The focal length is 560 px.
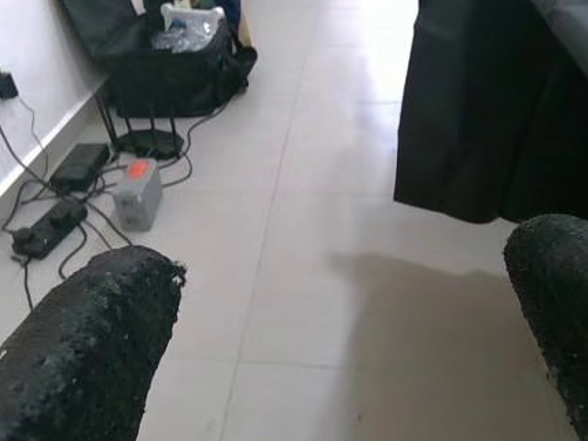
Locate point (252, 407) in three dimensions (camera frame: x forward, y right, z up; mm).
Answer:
(976, -73, -325)

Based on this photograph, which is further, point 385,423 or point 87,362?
point 385,423

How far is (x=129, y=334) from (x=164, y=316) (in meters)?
0.015

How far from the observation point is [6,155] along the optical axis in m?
1.415

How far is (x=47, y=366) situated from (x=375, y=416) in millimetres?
958

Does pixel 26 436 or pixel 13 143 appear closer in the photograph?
pixel 26 436

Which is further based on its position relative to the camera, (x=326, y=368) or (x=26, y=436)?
(x=326, y=368)

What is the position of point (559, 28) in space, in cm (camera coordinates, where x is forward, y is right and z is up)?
(43.9, 21.0, 15.2)

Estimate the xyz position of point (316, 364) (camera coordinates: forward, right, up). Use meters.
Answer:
(1.035, 0.041, -0.268)

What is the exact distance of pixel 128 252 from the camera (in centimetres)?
9.2

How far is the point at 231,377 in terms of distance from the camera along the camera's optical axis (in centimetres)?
102.2

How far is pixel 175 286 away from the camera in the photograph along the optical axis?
103 millimetres

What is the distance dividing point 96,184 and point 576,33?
1344 millimetres

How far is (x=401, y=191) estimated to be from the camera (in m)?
1.136

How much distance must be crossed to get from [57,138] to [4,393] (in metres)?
1.711

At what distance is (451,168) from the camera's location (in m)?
1.010

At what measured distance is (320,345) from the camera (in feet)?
3.509

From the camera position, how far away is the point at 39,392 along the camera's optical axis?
6.2 centimetres

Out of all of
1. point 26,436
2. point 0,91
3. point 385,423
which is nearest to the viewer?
point 26,436

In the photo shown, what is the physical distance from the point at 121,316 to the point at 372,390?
38.17 inches

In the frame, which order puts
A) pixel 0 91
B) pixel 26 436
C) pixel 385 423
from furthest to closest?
pixel 0 91
pixel 385 423
pixel 26 436

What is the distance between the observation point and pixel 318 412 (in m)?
0.961
